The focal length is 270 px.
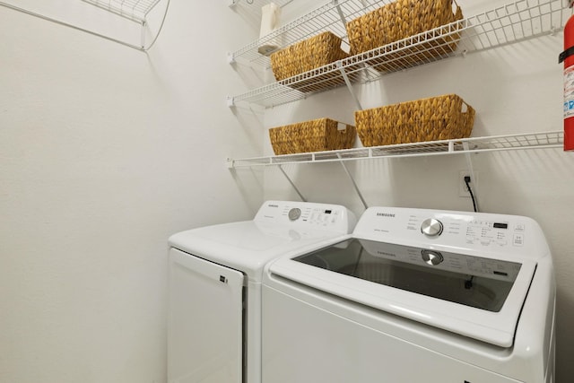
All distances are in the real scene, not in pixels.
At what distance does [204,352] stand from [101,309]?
603mm

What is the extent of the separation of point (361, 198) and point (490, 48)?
0.87m

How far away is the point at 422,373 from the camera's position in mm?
542

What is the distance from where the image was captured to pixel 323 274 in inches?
30.4

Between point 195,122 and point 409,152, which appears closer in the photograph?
point 409,152

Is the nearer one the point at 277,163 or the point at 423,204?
the point at 423,204

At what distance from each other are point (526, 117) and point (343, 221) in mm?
852

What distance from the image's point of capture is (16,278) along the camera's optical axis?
108 centimetres

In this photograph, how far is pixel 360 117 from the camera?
46.8 inches

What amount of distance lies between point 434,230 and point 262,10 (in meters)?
1.76

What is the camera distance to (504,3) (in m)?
1.10

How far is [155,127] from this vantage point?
4.82 ft

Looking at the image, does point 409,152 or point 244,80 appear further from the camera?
point 244,80

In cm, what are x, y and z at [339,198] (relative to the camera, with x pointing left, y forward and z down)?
(-32, 163, 4)

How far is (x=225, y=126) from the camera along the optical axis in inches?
71.1

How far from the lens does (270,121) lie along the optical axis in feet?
6.71

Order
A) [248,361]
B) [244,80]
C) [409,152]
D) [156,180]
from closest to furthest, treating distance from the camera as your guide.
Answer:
[248,361]
[409,152]
[156,180]
[244,80]

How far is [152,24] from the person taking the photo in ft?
4.72

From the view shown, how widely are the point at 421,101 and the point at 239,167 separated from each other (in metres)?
1.23

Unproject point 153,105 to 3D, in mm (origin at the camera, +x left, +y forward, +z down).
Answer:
(733, 1461, -474)

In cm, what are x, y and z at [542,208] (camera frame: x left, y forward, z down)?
(-99, 103, 7)

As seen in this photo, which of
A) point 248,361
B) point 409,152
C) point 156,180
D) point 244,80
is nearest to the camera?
point 248,361

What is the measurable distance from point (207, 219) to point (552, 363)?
1.59 metres
